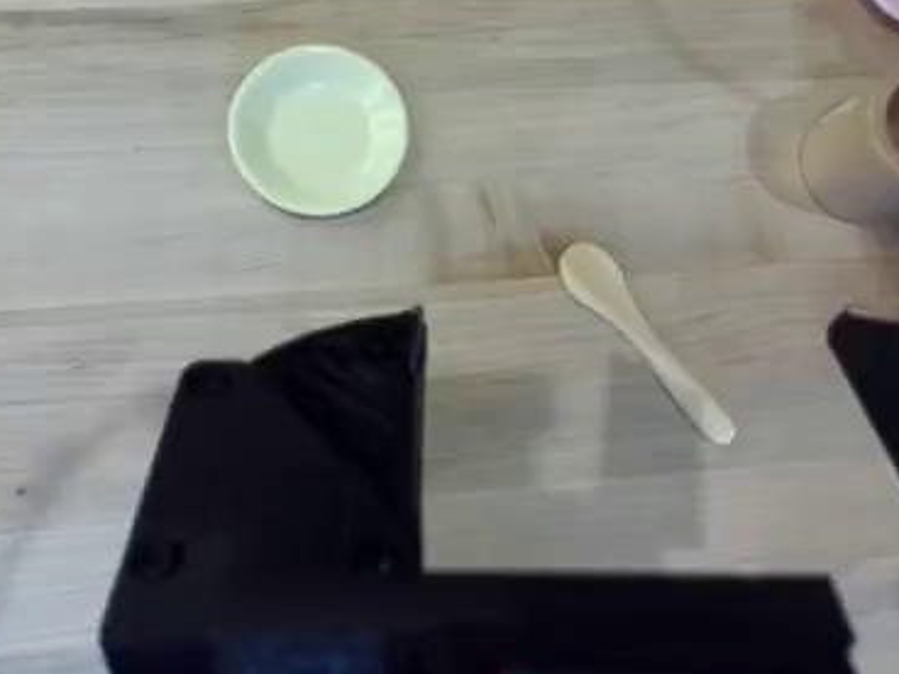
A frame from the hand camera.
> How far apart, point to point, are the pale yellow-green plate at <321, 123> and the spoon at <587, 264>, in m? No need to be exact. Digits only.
0.14
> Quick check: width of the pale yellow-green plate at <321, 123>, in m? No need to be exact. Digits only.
0.08
